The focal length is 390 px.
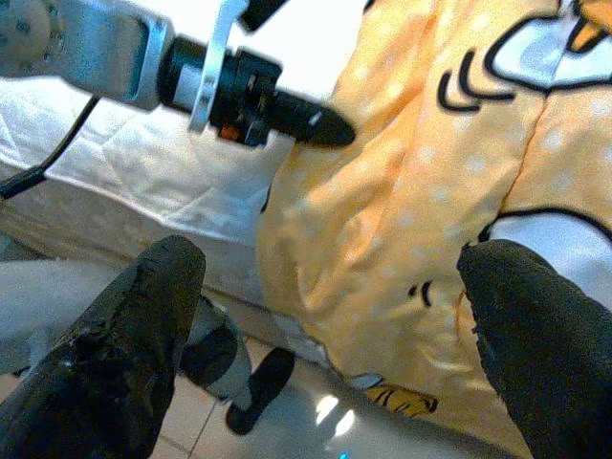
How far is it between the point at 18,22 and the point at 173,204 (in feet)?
0.800

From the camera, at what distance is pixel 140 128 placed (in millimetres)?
419

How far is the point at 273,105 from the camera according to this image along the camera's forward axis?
0.256 metres

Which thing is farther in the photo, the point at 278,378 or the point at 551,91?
the point at 278,378

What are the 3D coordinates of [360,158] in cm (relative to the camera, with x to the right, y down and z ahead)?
(4.1, -5.1, 29.0)

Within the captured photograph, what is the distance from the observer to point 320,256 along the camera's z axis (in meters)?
0.330

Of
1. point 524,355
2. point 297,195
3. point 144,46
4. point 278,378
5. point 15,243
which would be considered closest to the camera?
point 524,355

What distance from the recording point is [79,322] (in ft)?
0.213

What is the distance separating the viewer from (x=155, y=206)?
43.2cm

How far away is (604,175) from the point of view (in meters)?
0.230

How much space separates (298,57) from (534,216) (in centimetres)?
25.1

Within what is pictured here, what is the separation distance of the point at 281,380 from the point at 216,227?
503 millimetres

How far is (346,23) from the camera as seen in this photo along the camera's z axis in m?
0.375

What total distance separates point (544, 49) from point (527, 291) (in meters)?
0.222

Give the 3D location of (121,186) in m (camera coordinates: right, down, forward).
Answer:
(-0.214, -0.045, 0.449)

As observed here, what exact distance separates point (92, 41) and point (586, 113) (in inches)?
11.26

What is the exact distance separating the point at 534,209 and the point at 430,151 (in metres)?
0.075

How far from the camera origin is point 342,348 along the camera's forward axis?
38.6cm

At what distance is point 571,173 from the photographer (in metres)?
0.235

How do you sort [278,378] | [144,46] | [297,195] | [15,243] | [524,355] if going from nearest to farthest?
[524,355] < [144,46] < [297,195] < [278,378] < [15,243]

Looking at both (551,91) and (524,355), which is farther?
(551,91)

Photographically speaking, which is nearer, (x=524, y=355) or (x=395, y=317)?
(x=524, y=355)

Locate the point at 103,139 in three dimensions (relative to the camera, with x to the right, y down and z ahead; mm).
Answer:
(-233, -100, 443)
